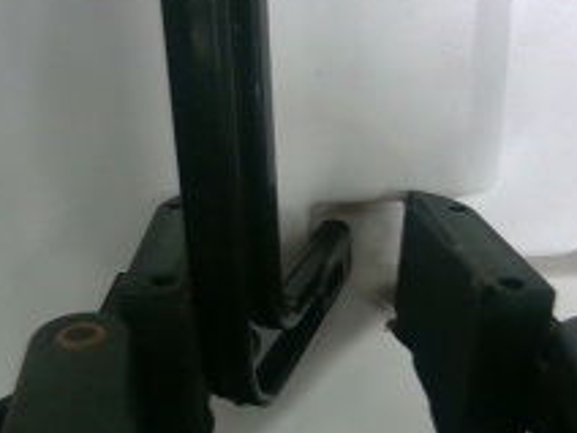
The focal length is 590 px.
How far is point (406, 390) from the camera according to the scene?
0.125m

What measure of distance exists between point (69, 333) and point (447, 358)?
49mm

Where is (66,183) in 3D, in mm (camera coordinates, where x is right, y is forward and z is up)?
(-41, 107, 6)

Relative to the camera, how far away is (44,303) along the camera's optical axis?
11.5cm

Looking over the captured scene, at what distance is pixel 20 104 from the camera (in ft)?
0.334

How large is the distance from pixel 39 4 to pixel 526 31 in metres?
0.083

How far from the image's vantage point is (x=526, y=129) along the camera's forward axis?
0.356 feet

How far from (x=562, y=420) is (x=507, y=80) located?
0.200ft

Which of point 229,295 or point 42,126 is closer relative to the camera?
point 229,295

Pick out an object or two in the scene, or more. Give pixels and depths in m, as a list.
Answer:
- handle [216, 99]: 0.058 m

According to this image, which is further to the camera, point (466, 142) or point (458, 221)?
point (466, 142)

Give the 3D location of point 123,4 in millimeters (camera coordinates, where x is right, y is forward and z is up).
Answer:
(-28, 98, 36)

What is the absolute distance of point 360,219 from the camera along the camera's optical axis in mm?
112

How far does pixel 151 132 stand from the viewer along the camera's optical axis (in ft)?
0.346

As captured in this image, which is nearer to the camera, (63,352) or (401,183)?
(63,352)

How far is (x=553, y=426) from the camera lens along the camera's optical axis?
7.0 centimetres

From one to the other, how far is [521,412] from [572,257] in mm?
51

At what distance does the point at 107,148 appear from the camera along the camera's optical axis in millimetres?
105
